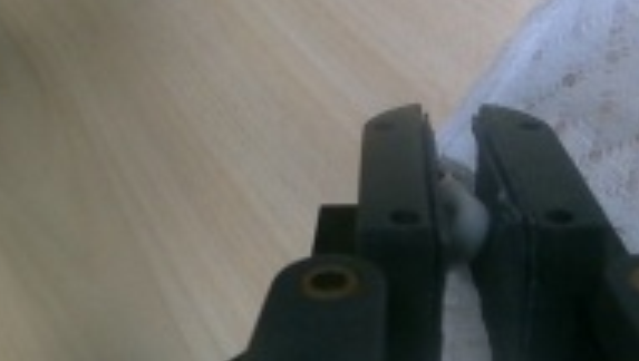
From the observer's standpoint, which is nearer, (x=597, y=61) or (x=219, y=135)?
(x=597, y=61)

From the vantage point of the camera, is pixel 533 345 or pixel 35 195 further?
pixel 35 195

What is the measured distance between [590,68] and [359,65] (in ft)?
0.151

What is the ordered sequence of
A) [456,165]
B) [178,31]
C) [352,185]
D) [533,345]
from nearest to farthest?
[533,345], [456,165], [352,185], [178,31]

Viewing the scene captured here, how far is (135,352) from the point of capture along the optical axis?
0.158m

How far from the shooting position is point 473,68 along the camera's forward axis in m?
0.126

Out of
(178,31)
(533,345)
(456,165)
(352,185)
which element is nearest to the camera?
(533,345)

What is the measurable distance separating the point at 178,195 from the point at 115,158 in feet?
0.080

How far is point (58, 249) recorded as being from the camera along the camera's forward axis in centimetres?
18.0

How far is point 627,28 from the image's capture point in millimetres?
108

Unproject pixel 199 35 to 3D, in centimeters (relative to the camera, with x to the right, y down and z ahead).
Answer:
(-2.7, -3.4, 16.9)

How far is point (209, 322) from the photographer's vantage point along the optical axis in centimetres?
14.8

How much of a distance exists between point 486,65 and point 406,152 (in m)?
0.043

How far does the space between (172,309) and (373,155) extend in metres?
0.080

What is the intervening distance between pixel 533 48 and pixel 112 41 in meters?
0.113

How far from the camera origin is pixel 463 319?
10.1 centimetres

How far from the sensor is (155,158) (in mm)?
168

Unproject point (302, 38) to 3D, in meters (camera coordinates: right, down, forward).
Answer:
(-0.003, -0.030, 0.150)

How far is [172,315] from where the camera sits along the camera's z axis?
0.154 metres

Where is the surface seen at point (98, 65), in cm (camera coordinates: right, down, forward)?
(-5.5, -2.9, 18.8)

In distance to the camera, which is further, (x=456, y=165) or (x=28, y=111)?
(x=28, y=111)

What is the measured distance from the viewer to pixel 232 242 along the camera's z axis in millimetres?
149

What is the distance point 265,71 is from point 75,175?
60 mm
